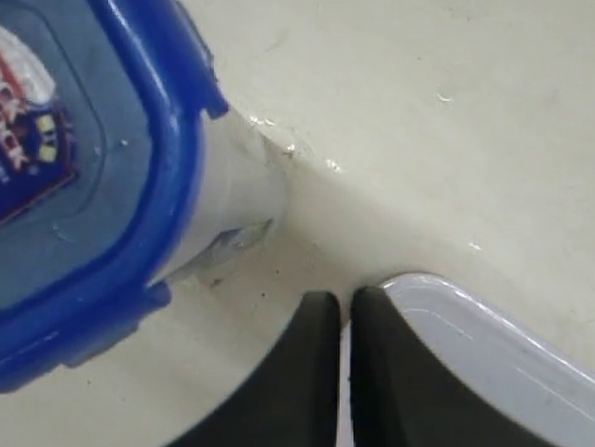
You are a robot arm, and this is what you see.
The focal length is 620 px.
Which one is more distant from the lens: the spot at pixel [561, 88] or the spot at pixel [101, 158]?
The spot at pixel [561, 88].

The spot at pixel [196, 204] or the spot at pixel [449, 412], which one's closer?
The spot at pixel [449, 412].

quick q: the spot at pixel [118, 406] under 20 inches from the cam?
Yes.

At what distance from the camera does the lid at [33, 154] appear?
About 4.2 inches.

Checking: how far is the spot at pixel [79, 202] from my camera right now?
About 4.2 inches.

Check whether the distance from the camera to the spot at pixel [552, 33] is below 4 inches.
No.

